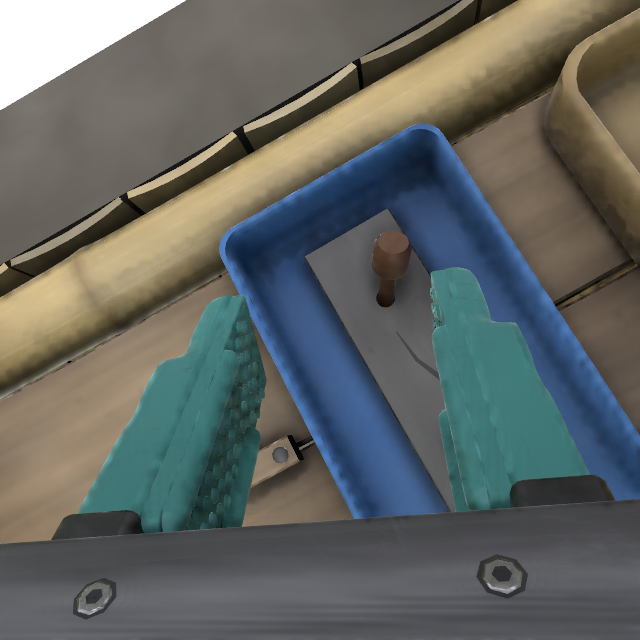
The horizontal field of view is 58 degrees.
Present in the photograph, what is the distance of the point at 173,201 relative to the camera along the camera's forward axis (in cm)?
28.3

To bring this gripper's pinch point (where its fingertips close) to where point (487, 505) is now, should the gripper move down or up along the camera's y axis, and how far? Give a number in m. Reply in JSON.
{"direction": "down", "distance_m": 0.023}

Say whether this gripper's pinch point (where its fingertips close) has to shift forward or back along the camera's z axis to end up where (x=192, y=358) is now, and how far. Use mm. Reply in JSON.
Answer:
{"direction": "back", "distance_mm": 30}

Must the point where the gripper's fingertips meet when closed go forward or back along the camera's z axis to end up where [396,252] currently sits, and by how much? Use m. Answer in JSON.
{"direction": "forward", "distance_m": 0.064}

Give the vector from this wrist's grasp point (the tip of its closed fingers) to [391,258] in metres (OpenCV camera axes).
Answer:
(0.021, -0.026, 0.065)

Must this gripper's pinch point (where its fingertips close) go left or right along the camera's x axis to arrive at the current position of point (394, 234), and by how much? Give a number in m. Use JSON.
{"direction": "right", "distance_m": 0.023}

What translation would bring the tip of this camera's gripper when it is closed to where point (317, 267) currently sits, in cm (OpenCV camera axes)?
(-0.7, -2.6, 10.2)

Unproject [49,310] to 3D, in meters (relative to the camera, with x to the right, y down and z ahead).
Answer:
(-0.132, -0.005, 0.279)

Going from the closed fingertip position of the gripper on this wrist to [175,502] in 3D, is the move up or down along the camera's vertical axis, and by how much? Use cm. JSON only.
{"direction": "down", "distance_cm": 2.6}

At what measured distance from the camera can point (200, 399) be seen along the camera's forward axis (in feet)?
0.363

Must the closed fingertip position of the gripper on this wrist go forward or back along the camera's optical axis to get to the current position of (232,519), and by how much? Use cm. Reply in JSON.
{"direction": "back", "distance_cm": 4.0}

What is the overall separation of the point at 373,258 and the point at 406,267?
1.3 centimetres

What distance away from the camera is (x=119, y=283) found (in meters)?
0.278

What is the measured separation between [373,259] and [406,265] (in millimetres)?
13

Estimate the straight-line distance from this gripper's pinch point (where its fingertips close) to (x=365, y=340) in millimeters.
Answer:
95

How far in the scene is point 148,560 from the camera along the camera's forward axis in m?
0.066

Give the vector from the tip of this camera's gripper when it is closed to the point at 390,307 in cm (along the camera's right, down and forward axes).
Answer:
(2.4, -0.8, 9.4)

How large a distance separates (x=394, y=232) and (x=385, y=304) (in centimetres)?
3.7

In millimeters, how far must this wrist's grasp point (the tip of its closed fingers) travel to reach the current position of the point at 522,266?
101

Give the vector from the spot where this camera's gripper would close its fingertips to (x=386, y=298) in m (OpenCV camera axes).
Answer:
(0.022, -0.011, 0.091)
